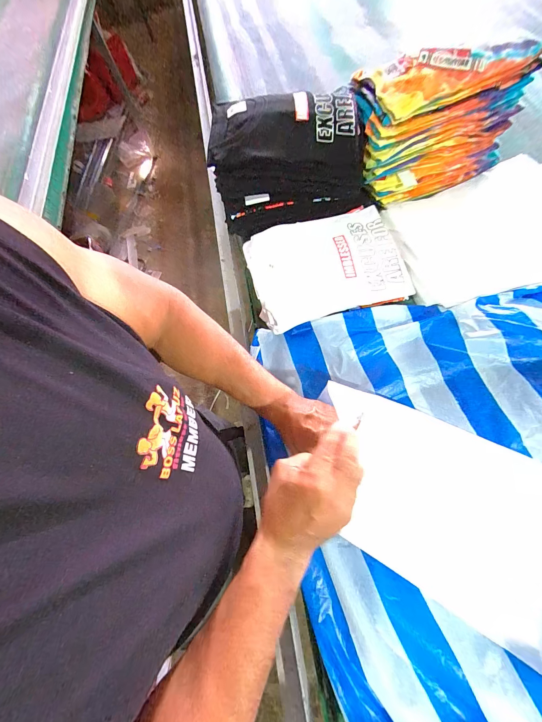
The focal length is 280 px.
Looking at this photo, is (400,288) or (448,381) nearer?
(448,381)

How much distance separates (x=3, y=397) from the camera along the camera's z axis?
0.139 metres

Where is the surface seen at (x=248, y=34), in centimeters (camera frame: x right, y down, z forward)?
(-7.6, -107.9, 93.4)

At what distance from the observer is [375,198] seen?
0.625 meters

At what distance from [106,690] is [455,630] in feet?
1.356

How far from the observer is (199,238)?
6.046 ft

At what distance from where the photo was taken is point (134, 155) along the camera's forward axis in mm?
2059

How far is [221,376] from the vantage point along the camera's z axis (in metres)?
0.402

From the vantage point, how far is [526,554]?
379mm

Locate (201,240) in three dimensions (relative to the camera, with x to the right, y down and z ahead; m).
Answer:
(-0.454, -0.788, 1.847)

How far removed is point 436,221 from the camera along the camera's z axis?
66.1 cm

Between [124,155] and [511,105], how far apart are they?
2420 millimetres

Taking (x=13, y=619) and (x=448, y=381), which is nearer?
(x=13, y=619)

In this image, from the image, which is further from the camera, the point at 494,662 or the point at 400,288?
the point at 400,288

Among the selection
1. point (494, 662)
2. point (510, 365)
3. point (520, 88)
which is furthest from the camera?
point (520, 88)

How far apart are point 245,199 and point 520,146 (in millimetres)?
703

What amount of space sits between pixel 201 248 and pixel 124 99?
4.085ft

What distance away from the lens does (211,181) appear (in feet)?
2.306

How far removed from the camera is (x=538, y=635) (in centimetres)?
34.2

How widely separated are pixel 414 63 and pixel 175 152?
2026 millimetres

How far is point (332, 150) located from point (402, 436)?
53.4 cm

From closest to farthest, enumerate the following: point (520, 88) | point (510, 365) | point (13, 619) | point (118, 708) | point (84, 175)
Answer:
point (13, 619), point (118, 708), point (510, 365), point (520, 88), point (84, 175)

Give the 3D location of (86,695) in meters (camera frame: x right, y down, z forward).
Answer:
(-0.092, 0.166, 0.140)
